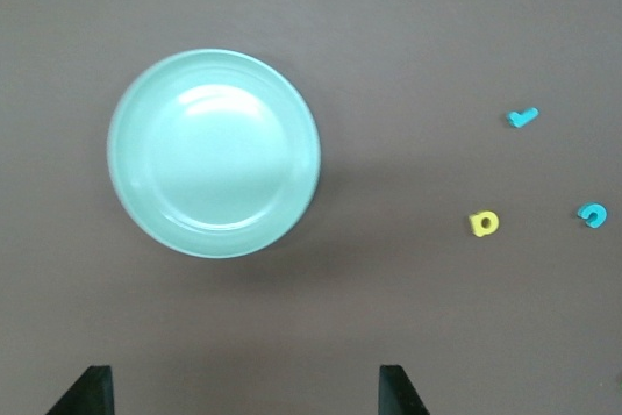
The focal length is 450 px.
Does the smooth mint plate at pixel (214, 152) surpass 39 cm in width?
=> No.
